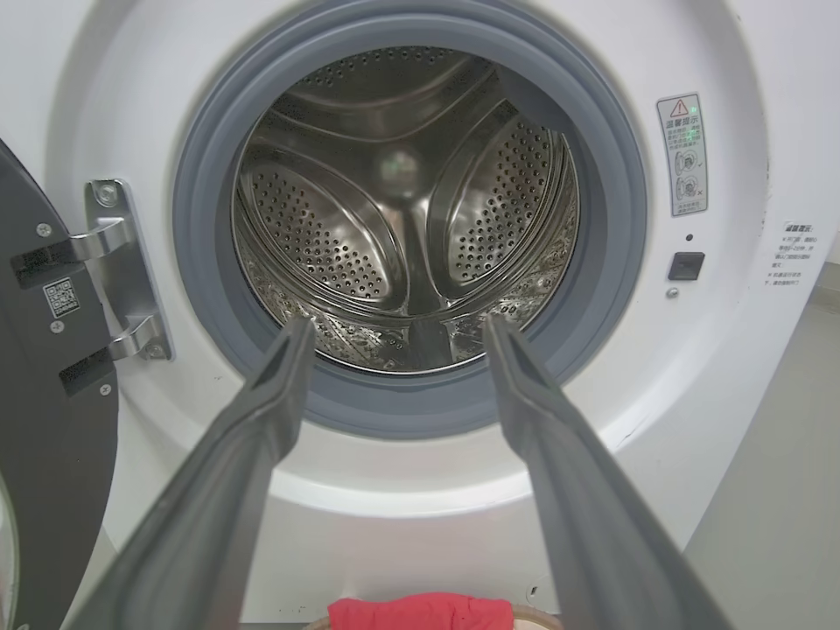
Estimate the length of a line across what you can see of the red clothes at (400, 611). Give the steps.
Actual span ≈ 17.9 cm
Edges: (327, 611), (512, 611)
Apparent span = 512 - 327 = 185 px
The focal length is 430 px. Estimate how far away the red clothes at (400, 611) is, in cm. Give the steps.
Depth = focal length × actual span / apparent span = 430 × 17.9 / 185 = 41.6 cm
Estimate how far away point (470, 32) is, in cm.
25.0
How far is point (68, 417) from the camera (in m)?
0.27
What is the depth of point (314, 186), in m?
0.67
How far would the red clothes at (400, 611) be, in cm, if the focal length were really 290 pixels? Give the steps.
Depth = focal length × actual span / apparent span = 290 × 17.9 / 185 = 28.1 cm
